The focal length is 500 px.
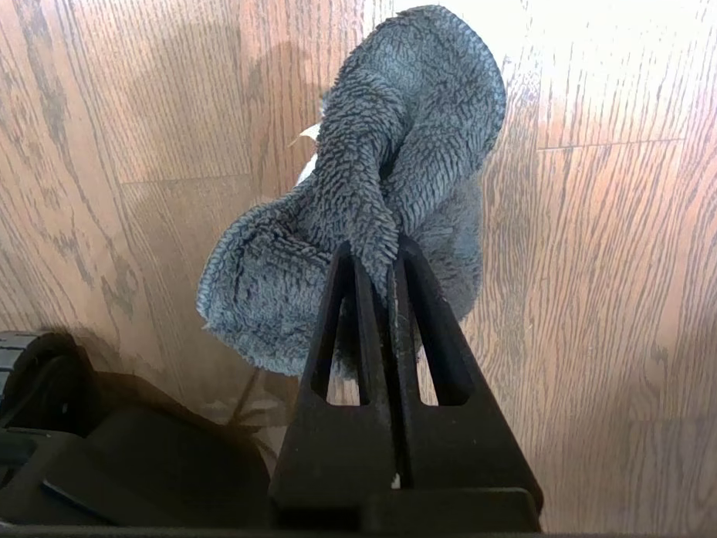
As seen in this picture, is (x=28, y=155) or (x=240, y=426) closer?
(x=28, y=155)

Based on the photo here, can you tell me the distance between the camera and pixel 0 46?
1.284 ft

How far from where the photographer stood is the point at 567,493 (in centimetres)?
58.9

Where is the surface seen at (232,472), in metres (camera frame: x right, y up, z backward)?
(-0.131, -0.211, -0.507)

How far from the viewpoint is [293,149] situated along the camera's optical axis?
429 mm

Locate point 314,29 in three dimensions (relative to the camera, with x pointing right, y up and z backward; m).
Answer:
(-0.035, 0.189, -0.389)

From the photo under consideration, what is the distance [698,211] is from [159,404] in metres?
0.567

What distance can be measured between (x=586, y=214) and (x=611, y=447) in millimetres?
281

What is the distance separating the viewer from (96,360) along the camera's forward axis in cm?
51.7

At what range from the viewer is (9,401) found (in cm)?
40.9

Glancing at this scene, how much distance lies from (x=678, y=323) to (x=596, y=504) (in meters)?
0.247

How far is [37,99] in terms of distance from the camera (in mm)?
409

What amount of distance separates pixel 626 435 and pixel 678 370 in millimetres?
92

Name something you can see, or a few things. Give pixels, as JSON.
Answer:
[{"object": "cloth", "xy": [366, 212]}]

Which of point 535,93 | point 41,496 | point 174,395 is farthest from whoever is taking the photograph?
point 174,395

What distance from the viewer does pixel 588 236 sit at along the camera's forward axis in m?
0.460

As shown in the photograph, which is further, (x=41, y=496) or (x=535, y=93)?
(x=535, y=93)

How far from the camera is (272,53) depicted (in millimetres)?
396
